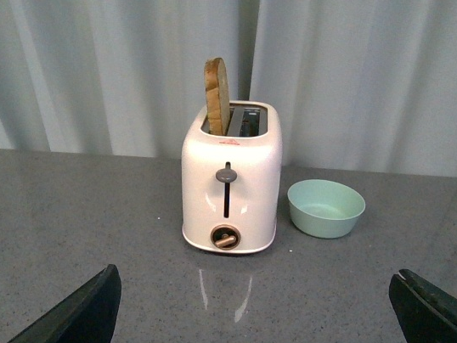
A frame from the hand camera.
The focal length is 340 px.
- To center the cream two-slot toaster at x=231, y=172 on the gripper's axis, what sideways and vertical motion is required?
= Right by 2 mm; down by 87 mm.
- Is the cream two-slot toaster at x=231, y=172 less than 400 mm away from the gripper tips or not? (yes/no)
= Yes.
